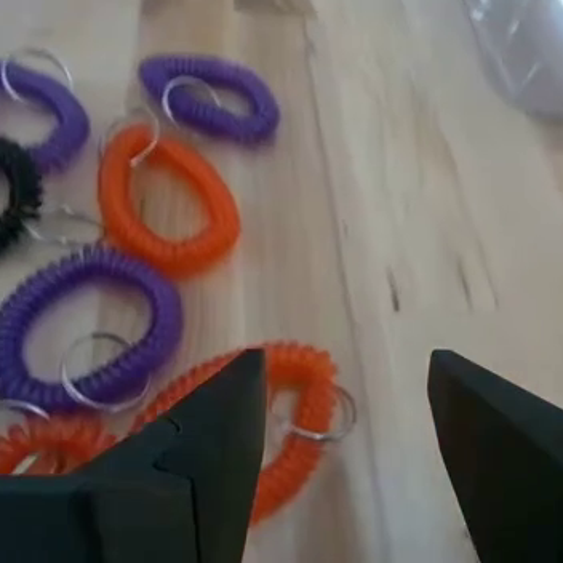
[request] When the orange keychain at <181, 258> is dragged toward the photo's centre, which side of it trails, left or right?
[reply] left
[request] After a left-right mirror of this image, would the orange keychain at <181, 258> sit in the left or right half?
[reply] right
